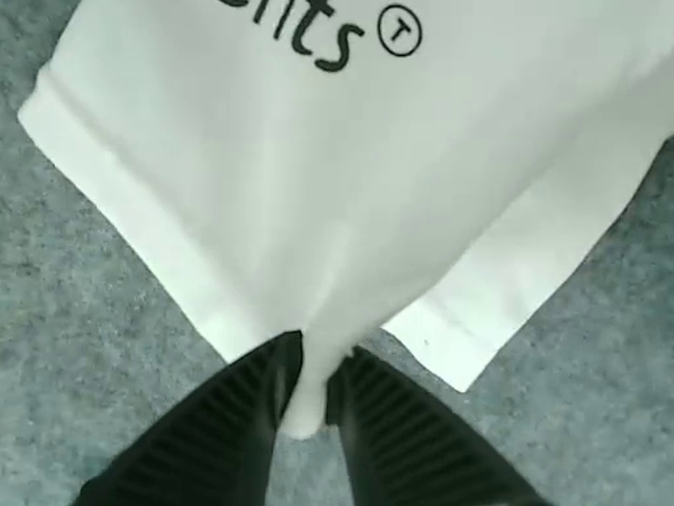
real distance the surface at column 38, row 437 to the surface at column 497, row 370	0.17 m.
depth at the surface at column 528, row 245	0.17 m.
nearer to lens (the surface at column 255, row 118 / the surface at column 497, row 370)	The surface at column 255, row 118.
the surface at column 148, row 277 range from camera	0.19 m.
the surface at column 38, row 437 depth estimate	0.22 m.
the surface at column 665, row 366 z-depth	0.20 m.
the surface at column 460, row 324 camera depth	0.19 m.
